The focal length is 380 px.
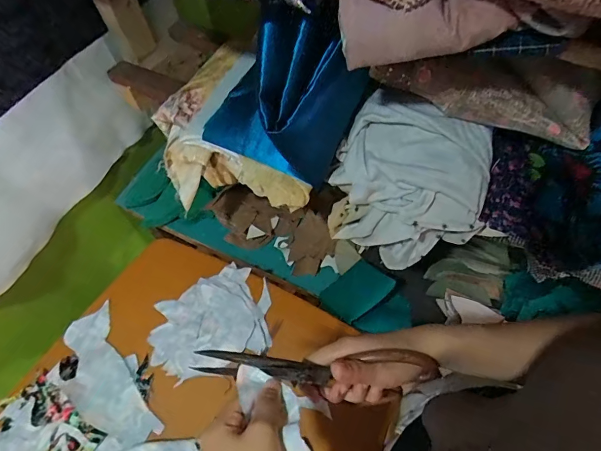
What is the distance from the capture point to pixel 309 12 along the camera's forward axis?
1.213ft

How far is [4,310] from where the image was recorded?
2.706ft

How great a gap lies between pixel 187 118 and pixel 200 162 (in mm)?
64

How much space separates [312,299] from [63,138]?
1.817ft

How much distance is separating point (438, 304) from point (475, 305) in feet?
0.202

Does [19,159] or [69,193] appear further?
[69,193]

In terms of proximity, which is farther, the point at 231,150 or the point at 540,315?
the point at 540,315

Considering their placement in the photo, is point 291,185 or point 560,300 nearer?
point 291,185

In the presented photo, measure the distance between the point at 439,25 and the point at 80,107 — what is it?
0.699m

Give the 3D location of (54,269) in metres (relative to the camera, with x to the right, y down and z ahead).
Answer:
(-0.544, 0.097, 0.885)

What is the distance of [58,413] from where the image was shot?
529 mm

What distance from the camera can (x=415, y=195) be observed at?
16.89 inches

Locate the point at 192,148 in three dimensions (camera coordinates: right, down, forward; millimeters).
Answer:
(-155, -110, 563)

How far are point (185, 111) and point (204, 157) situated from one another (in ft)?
0.221

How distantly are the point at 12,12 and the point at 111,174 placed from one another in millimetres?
376

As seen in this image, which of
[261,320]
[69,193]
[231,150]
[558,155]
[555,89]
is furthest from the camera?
[69,193]

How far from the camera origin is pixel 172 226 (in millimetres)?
785

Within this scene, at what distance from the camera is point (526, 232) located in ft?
1.413

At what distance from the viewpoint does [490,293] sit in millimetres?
664

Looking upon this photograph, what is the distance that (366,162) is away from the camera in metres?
0.460

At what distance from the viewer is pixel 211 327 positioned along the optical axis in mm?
583

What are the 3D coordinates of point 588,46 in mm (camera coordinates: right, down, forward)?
(233, -144, 299)

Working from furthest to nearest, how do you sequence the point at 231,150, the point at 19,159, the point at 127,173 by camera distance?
the point at 127,173 → the point at 19,159 → the point at 231,150
